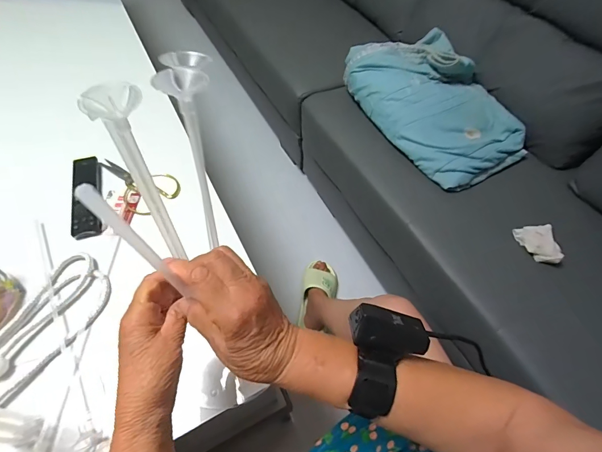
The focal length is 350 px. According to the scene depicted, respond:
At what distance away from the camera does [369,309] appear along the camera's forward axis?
0.978 feet

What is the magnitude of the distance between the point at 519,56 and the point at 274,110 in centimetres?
75.6

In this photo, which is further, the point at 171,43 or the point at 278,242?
the point at 171,43

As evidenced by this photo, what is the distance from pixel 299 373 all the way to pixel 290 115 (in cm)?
94.5

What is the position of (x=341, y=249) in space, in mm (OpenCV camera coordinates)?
(135, 78, 1132)

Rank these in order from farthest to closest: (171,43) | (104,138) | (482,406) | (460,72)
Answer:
(171,43) → (460,72) → (104,138) → (482,406)

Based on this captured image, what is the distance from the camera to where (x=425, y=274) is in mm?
744

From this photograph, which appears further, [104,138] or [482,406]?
[104,138]

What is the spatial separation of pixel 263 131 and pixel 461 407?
1.289 meters

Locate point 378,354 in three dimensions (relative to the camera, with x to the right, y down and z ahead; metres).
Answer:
(0.069, 0.113, 0.300)

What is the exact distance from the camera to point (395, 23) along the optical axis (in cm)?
111.9

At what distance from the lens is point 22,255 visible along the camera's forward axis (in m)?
0.565

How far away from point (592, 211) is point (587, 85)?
0.910 ft

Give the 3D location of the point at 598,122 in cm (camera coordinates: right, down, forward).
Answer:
(67.0, -23.3, 73.6)

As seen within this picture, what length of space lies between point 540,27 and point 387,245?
2.089ft

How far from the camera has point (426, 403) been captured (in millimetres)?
292

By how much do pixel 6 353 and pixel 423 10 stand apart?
1.248 meters

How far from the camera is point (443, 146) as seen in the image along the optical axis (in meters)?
0.812

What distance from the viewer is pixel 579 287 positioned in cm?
82.5

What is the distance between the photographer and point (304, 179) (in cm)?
125.8

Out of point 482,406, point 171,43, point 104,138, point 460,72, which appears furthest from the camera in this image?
point 171,43

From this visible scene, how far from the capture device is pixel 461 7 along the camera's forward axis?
0.969 meters
